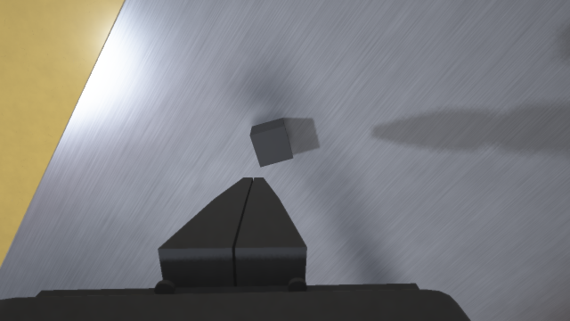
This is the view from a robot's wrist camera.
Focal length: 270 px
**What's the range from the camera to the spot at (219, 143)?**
267 millimetres

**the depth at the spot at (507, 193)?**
308 millimetres

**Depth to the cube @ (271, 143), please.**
238 millimetres

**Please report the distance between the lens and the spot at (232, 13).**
226 millimetres

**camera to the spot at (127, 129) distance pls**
257 millimetres

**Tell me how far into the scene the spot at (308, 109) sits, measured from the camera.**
259 millimetres

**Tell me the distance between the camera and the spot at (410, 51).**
245 millimetres

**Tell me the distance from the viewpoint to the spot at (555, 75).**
260 millimetres

